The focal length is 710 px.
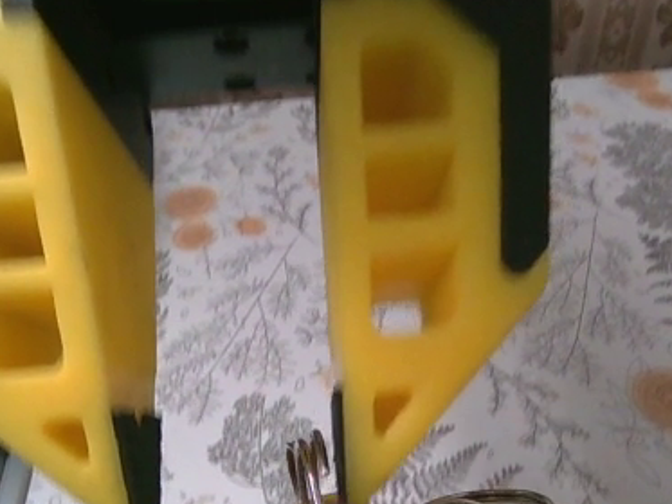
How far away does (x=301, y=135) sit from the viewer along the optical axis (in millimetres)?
571

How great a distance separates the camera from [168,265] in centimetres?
45.1

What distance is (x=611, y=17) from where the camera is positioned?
695 millimetres

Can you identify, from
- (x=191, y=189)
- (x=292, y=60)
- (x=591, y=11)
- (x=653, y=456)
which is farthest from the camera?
(x=591, y=11)

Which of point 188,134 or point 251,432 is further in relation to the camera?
point 188,134

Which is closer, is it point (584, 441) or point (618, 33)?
point (584, 441)

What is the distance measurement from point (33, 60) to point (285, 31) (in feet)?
0.172

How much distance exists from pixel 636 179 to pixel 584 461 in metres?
0.255

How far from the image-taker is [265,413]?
0.356 metres

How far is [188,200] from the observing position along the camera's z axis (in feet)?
1.657

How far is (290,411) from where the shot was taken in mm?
357

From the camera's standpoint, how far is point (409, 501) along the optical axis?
315 millimetres

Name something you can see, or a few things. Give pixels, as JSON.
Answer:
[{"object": "keyring", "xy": [307, 483]}]

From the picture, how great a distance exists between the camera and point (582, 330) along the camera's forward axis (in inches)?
15.59

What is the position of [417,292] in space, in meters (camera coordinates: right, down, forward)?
(0.011, 0.006, 0.096)

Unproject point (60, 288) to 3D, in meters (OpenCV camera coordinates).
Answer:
(-0.032, 0.004, 0.081)

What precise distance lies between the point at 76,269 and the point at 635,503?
0.304 meters

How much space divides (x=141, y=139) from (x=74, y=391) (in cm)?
5.7
